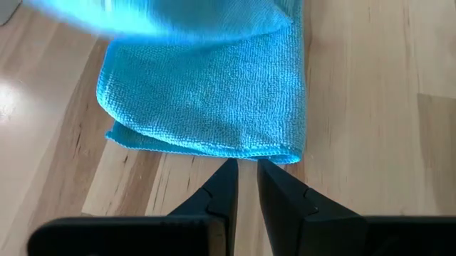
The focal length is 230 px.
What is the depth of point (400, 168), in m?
0.16
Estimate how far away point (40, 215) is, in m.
0.16
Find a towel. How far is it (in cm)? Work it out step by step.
Location: (201, 97)
Edges: (98, 81), (303, 81)
Size in pixels = 303 - 98 = 205 px
Actual size ≈ 15.3 cm
Depth = focal length × actual size / size in pixels = 230 × 15.3 / 205 = 17.2 cm
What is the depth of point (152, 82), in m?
0.18
